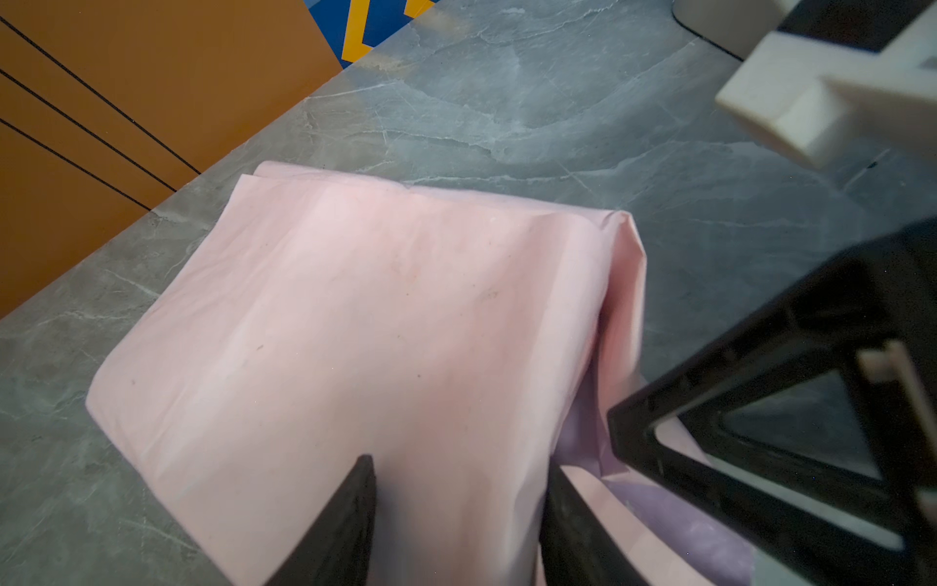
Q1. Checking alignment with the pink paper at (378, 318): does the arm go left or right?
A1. left

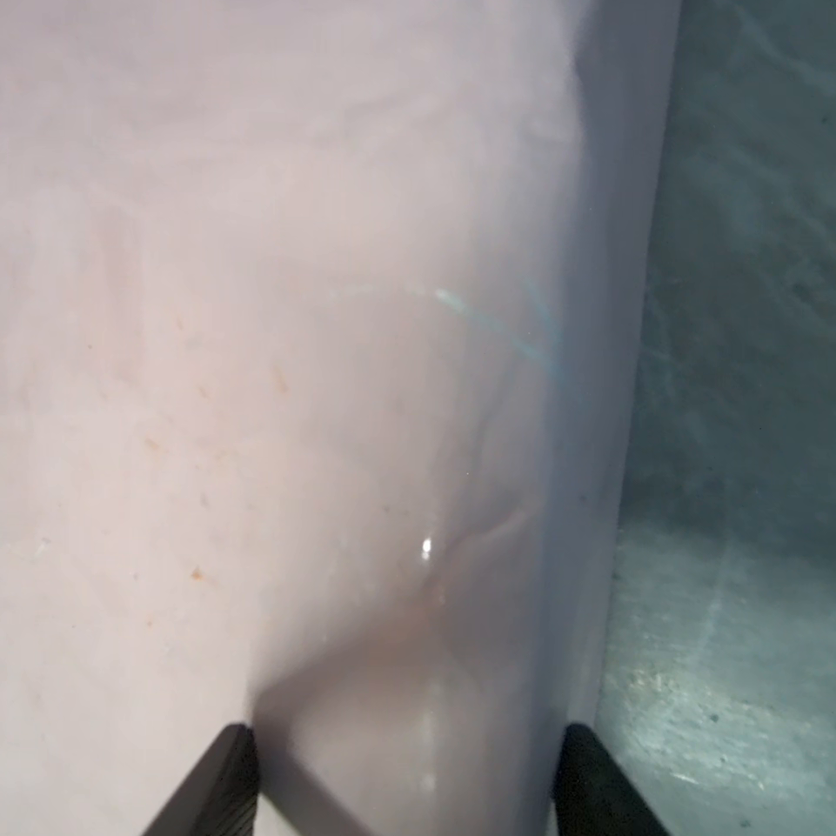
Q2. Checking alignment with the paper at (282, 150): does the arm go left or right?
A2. left

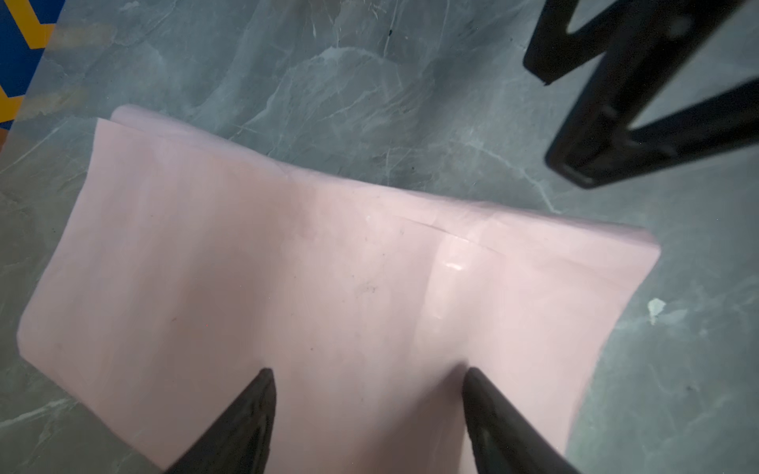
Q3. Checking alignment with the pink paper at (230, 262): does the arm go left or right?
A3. left

